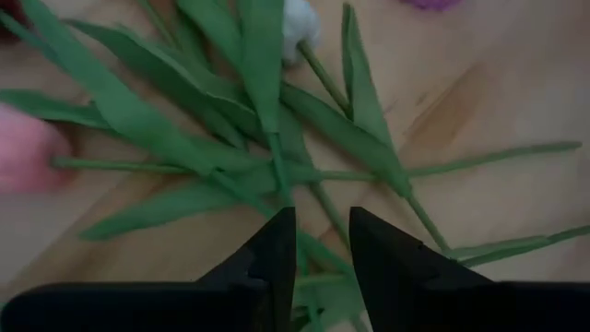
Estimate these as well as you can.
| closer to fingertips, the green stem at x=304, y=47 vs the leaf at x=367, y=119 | The leaf. |
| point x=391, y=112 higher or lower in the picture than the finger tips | Higher. |
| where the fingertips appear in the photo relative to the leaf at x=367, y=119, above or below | Below. |
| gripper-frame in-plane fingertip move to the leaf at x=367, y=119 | 2.5 cm to the right, 2.7 cm up. |
